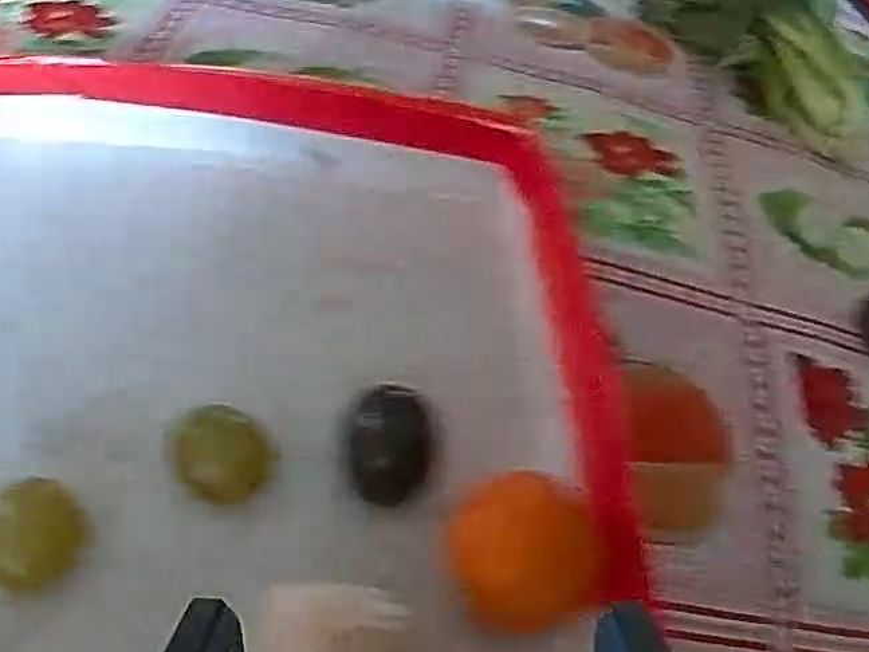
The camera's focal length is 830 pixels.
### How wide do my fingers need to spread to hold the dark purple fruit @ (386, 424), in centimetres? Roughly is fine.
2 centimetres

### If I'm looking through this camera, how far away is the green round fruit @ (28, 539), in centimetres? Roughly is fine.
16 centimetres

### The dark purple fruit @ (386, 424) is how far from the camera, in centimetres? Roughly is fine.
19 centimetres

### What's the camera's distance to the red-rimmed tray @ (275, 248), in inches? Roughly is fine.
10 inches

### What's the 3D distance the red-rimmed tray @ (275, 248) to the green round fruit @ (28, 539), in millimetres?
120 millimetres

